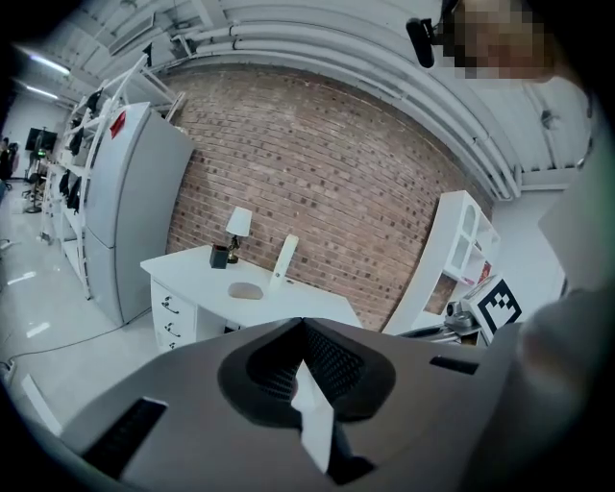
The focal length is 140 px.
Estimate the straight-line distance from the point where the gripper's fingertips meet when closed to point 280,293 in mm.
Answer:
779

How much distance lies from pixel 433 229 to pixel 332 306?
3.616ft

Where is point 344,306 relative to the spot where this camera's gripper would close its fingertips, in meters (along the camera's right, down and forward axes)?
(0.267, 0.378, 0.872)

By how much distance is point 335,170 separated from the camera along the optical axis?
1012mm

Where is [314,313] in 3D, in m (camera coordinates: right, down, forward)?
(0.047, 0.376, 0.762)

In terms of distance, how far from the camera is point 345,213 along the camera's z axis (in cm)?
106.9

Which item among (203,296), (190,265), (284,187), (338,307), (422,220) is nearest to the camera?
(203,296)

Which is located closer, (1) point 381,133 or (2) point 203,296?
(2) point 203,296

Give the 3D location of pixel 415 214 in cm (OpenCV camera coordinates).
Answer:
(97.3, -28.2, 109.8)

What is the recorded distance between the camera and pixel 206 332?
0.694 metres

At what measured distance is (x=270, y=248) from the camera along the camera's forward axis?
3.556 ft

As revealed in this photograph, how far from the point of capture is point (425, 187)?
106.4 cm

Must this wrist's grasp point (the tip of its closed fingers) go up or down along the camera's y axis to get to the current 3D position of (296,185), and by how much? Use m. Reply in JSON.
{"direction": "up", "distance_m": 0.500}

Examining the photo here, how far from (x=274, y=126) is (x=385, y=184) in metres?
1.003

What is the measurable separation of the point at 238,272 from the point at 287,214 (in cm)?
53.0

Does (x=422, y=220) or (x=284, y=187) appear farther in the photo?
(x=422, y=220)

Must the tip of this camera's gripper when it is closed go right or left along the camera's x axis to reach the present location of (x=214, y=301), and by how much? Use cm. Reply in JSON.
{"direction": "left", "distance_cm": 40.2}

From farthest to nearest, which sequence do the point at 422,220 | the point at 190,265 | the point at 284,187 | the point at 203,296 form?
the point at 422,220 > the point at 284,187 > the point at 190,265 > the point at 203,296

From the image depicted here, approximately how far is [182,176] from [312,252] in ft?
4.002

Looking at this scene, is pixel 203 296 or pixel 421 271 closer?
pixel 203 296

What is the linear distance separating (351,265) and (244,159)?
118.9cm

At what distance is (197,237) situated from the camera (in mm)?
1036

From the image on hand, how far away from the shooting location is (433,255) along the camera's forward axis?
3.165 ft

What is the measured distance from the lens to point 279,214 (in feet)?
3.435

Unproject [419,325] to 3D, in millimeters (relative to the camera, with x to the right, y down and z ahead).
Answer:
(974, 682, 969)

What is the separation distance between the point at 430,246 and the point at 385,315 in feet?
2.531

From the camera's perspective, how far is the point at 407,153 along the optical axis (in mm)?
1008
